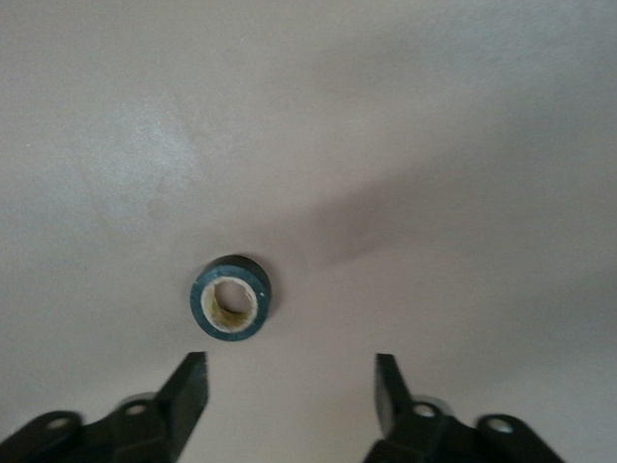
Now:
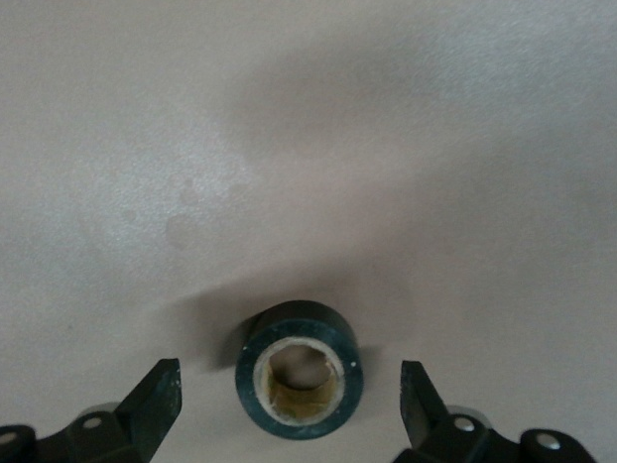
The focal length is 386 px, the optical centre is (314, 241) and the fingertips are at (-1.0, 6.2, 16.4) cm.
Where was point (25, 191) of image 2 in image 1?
[53, 178]
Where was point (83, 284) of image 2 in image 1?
[94, 240]
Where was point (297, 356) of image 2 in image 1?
[228, 287]
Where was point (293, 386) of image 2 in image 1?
[226, 306]
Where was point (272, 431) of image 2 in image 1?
[212, 335]
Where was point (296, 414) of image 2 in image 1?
[228, 325]
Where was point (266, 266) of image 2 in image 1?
[212, 232]
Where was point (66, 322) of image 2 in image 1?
[83, 265]
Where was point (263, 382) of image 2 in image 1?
[207, 304]
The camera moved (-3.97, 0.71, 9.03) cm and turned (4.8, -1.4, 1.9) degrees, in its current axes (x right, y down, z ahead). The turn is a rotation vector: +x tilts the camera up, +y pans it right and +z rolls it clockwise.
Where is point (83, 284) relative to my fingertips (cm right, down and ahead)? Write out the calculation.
Match in image 1: (94, 240)
Lens distortion: small
Without the rotation = (94, 240) rotated by (-4.8, 1.4, -1.9) degrees = (106, 279)
Parallax in x = 106 - 83 = 23 px
Pixels from centre = 106 - 314 = -208 px
Depth = (focal length * move right - pixels from centre * move ahead) / parallax = (386 * (-3.97) - (-208) * 9.03) / 23 = (-1532.42 - (-1878.24)) / 23 = 345.82 / 23 = 15.0 cm
Right of the camera = (x - centre x) * depth / focal length = (83 - 314) * 15.0 / 386 = -9.0 cm
Down from the camera = (y - centre y) * depth / focal length = (284 - 241) * 15.0 / 386 = 1.7 cm
Offset = (right, down, depth) - fingertips = (-9.0, 1.7, 15.0) - (-1.0, 6.2, 16.4) = (-8.0, -4.5, -1.4) cm
Between the fingers? no
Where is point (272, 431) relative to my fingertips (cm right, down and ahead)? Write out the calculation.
Match in image 1: (212, 335)
Lens distortion: small
Without the rotation = (212, 335) rotated by (-4.8, 1.4, -1.9) degrees = (223, 373)
Parallax in y = 373 - 431 = -58 px
Pixels from centre = 373 - 241 = 132 px
Depth = (focal length * move down - pixels from centre * move ahead) / parallax = (386 * 0.71 - 132 * 9.03) / (-58) = (274.06 - 1191.96) / (-58) = -917.9 / (-58) = 15.8 cm
Right of the camera = (x - centre x) * depth / focal length = (272 - 314) * 15.8 / 386 = -1.7 cm
Down from the camera = (y - centre y) * depth / focal length = (431 - 241) * 15.8 / 386 = 7.8 cm
Offset = (right, down, depth) - fingertips = (-1.7, 7.8, 15.8) - (-1.0, 6.2, 16.4) = (-0.7, 1.6, -0.6) cm
Between the fingers? maybe
